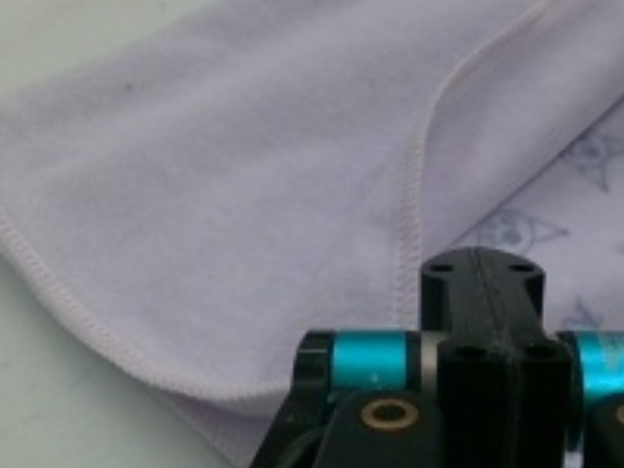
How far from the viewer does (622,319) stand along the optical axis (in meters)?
0.190

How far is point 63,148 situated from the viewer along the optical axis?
233mm

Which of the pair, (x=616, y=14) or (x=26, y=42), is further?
(x=26, y=42)

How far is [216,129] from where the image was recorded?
23.6 cm

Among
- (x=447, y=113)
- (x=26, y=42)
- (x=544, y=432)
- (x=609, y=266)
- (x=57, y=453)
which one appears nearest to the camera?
(x=544, y=432)

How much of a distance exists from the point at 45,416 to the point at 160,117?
0.106 metres

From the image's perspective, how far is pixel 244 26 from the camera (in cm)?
26.5

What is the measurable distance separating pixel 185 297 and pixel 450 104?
0.350 ft

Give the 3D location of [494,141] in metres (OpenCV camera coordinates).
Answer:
(0.061, -0.031, 0.223)

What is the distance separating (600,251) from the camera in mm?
207

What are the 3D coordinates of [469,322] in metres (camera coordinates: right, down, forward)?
(0.021, 0.012, 0.089)

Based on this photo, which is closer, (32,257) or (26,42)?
(32,257)

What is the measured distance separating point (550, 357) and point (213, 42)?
0.694 feet

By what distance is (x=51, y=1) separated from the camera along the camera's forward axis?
30.8 cm

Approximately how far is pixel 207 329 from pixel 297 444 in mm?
117

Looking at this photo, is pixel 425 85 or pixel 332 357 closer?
pixel 332 357

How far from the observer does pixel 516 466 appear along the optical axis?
7.9 centimetres

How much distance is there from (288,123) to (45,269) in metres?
0.089

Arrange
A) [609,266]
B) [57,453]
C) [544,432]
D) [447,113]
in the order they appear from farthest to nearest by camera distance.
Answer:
[447,113]
[609,266]
[57,453]
[544,432]

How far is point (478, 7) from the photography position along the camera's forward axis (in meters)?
0.253

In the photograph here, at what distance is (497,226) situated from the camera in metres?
0.216

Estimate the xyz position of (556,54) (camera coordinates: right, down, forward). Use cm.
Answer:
(8.9, -6.5, 24.0)

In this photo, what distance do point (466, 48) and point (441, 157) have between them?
0.050 metres
